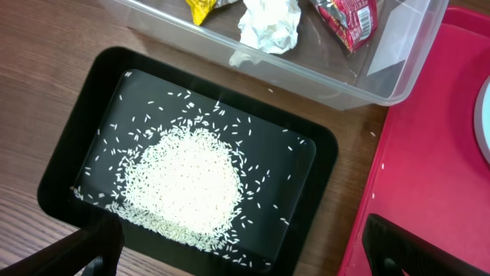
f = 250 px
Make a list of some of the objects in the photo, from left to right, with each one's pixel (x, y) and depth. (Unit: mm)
1. black tray: [122, 84]; 288 mm
2. white rice pile: [185, 188]; 283 mm
3. crumpled white paper: [268, 26]; 264 mm
4. red snack wrapper: [354, 21]; 254 mm
5. clear plastic container: [386, 69]; 234 mm
6. red tray: [429, 176]; 292 mm

